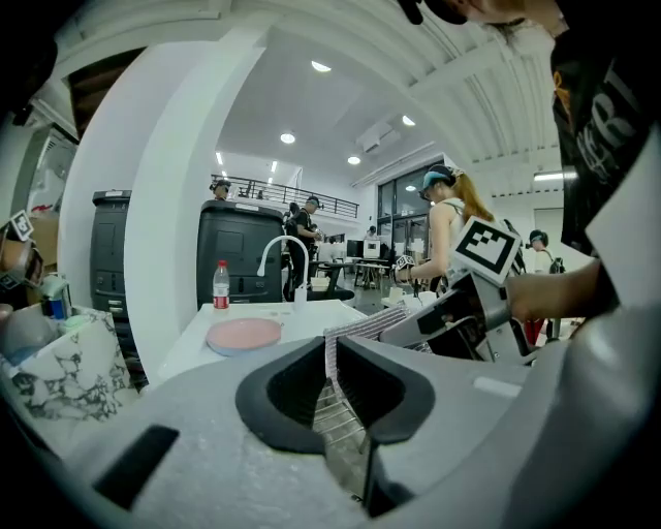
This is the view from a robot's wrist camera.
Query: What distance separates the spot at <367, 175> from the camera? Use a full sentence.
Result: Along the camera's viewing axis, the spot at <367, 175> is 7.04 metres out.
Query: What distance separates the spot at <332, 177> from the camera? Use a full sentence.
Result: Along the camera's viewing axis, the spot at <332, 177> is 7.18 metres out.
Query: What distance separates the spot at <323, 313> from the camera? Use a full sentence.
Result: Along the camera's viewing axis, the spot at <323, 313> is 0.74 metres out.
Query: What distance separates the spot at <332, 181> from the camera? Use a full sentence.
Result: Along the camera's viewing axis, the spot at <332, 181> is 7.20 metres out.
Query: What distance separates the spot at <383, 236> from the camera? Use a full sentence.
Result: Along the camera's viewing axis, the spot at <383, 236> is 7.32 metres out.
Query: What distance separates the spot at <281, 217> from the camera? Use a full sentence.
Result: Along the camera's viewing axis, the spot at <281, 217> is 1.00 metres out.
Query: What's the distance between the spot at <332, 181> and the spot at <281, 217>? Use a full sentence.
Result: Measured in 3D, the distance from the spot at <332, 181> to the spot at <281, 217> is 7.22 metres.
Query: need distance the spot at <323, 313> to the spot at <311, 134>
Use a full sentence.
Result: The straight-line distance between the spot at <323, 313> and the spot at <311, 134> is 6.48 metres.
